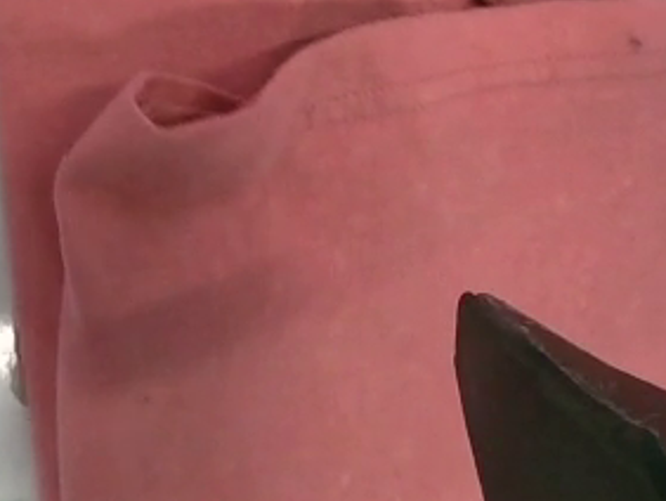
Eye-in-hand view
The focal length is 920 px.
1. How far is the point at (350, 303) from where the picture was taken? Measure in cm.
Approximately 22.1 cm.
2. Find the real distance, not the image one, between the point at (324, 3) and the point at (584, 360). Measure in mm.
Estimated: 136 mm.
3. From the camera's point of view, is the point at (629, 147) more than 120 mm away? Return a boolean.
True
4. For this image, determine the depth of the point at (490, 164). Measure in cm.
Its depth is about 23.4 cm.
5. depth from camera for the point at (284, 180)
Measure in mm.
Approximately 204 mm.
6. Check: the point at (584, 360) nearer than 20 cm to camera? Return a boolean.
True
